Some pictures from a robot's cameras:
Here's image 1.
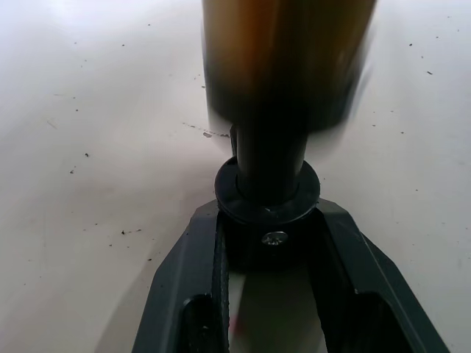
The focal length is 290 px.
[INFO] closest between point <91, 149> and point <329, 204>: Point <329, 204>
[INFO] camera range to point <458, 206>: 11.0 cm
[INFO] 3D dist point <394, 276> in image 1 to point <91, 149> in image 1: 12.9 cm
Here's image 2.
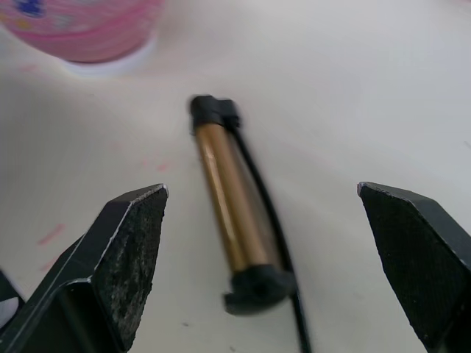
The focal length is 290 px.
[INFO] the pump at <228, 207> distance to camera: 20.2 cm
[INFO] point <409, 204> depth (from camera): 7.4 cm
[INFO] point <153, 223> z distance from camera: 8.7 cm
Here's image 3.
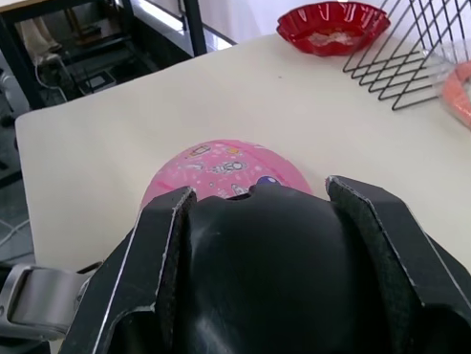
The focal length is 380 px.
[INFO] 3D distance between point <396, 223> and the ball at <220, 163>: 26.3 cm
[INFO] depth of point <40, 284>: 32.8 cm
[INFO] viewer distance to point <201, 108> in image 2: 25.3 cm
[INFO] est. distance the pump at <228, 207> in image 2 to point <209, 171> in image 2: 3.5 cm
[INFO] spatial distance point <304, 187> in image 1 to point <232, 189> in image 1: 1.9 cm
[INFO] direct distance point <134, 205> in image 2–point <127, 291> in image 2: 2.1 cm
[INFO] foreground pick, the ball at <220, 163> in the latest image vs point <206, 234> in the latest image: Point <206, 234> in the latest image
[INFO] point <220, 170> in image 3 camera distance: 32.3 cm
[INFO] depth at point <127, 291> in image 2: 6.7 cm
